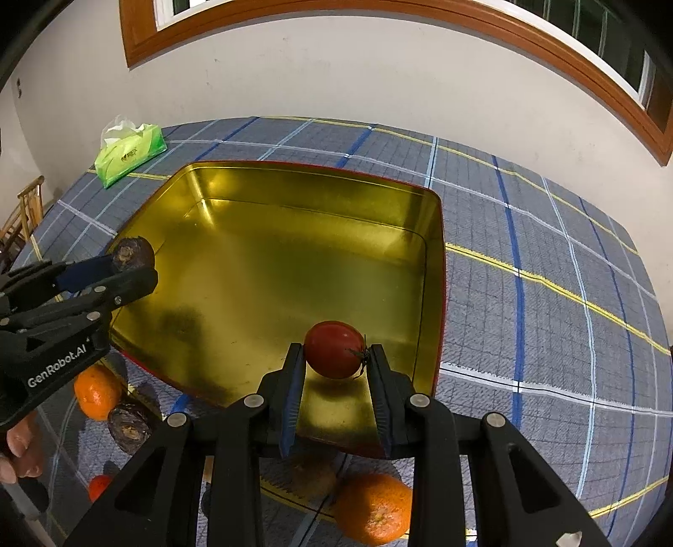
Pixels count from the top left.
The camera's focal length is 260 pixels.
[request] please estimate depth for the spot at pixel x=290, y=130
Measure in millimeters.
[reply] 347 mm
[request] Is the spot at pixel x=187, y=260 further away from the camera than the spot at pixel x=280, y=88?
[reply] No
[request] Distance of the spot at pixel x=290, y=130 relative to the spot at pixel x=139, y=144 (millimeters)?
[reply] 265 mm
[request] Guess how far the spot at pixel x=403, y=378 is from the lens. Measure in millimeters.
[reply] 92 mm
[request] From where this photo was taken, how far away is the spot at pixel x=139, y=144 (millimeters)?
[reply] 291 mm
